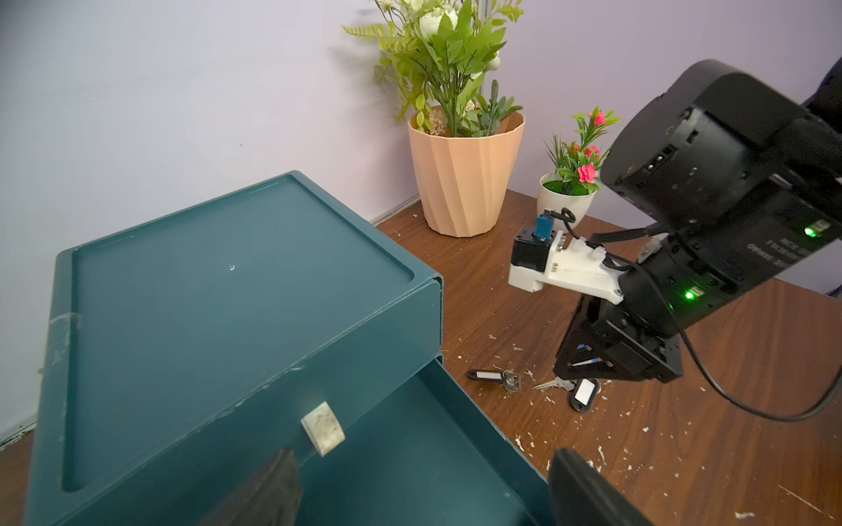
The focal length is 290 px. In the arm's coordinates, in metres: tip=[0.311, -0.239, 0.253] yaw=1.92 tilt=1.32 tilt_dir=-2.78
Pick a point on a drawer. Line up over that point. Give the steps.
Drawer: at (409, 464)
Spot straight below the gripper: (424, 473)
Error right in the picture ≈ -0.019 m
Error up in the picture ≈ 0.054 m
Picture right, in the arm's axes = (cos(yaw), sin(yaw)) = (cos(1.92), sin(1.92)) = (-0.342, 0.940)
Picture up, in the arm's axes = (-sin(yaw), cos(yaw)) = (-0.940, -0.342)
Move = error right · picture right + error up · picture up = -0.019 · (-0.342, 0.940) + 0.054 · (-0.940, -0.342) = (-0.044, -0.036) m
Target = tip + move = (0.311, -0.239) + (-0.044, -0.036) = (0.267, -0.275) m
Distance to move = √((-0.044)² + (-0.036)²) = 0.057 m
Lined up to begin with (within 0.02 m)? 0.057 ≥ 0.02, so no
